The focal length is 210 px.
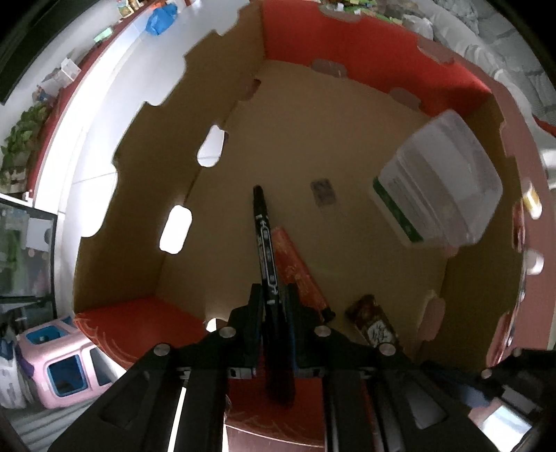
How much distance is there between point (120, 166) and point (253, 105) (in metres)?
0.137

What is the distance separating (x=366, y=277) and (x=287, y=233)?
7.0 cm

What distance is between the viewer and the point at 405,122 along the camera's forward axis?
160mm

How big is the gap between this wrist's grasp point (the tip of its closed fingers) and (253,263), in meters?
0.031

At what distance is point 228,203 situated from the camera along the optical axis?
0.542 ft

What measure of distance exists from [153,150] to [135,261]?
0.256 feet

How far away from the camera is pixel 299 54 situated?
15.1 centimetres

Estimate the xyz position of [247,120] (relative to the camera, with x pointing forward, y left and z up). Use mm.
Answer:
(175, 23, 106)

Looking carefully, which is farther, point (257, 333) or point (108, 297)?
point (108, 297)

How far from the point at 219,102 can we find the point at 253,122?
37 millimetres

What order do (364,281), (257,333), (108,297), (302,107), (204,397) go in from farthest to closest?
(302,107)
(364,281)
(108,297)
(257,333)
(204,397)

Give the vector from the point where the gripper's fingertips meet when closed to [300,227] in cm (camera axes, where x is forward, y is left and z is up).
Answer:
(2.9, -2.1, 4.1)

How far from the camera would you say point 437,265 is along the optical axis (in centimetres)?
14.2

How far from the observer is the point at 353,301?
14.8cm

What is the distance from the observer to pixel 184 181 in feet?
0.518

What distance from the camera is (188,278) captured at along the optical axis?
0.517ft

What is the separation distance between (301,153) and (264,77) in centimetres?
10.3

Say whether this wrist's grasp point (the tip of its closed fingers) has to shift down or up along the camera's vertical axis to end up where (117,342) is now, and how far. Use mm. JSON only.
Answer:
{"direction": "down", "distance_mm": 26}

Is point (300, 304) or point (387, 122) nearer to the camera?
point (300, 304)

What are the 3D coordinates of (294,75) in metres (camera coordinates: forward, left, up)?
(0.175, -0.023, 0.166)

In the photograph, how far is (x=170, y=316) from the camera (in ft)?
0.459

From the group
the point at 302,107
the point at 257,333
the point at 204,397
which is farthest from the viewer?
the point at 302,107

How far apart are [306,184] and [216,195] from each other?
0.239 ft

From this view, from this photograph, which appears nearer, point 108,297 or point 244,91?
point 108,297

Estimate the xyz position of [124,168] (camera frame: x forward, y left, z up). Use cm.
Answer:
(9.7, 8.6, 3.9)

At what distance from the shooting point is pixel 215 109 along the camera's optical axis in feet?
0.509

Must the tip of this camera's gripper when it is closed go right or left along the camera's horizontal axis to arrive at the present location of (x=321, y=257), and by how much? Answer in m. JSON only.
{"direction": "right", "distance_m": 0.036}
